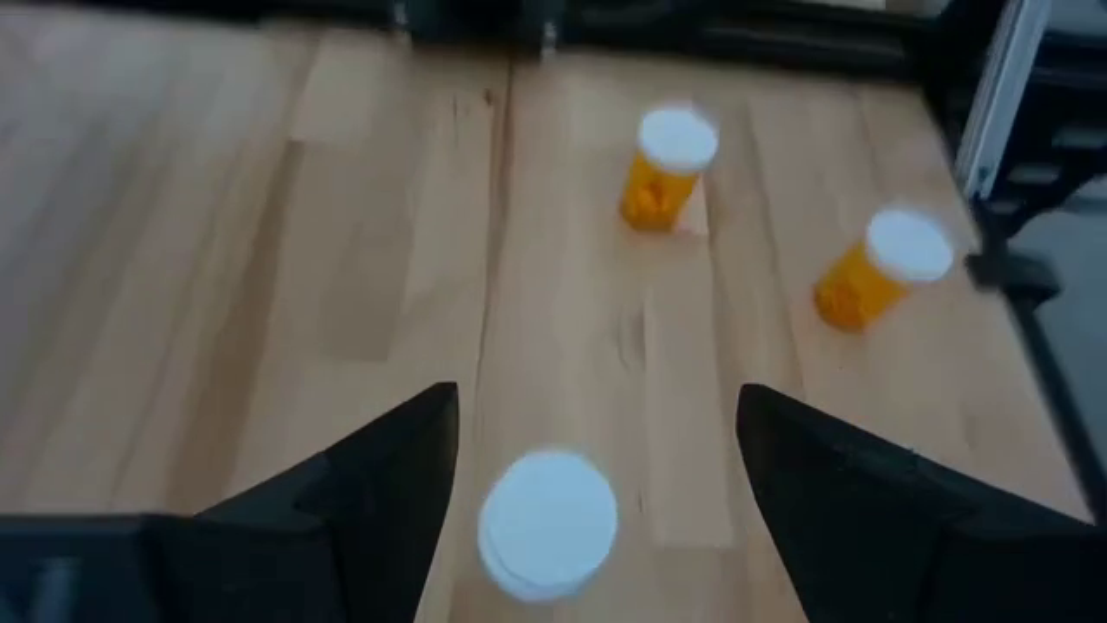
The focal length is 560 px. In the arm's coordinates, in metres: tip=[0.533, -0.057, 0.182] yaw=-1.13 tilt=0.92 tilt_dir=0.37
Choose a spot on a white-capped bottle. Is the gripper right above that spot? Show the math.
White-capped bottle: at (549, 521)
Where the gripper would land: (563, 521)
Error right in the image: about -0.004 m
Error up in the image: about 0.000 m
Image right, in the arm's axes = (cos(yaw), sin(yaw)) = (cos(-1.13), sin(-1.13)) = (0.427, -0.904)
Image up, in the arm's axes = (-sin(yaw), cos(yaw)) = (0.904, 0.427)
Move = error right * image right + error up * image up = -0.004 * (0.427, -0.904) + 0.000 * (0.904, 0.427) = (-0.002, 0.004) m
Goal = tip + move = (0.533, -0.057) + (-0.002, 0.004) = (0.531, -0.053) m
Distance to move = sqrt((-0.002)^2 + 0.004^2) = 0.004 m
Lined up (within 0.02 m)? 0.004 < 0.02, so yes
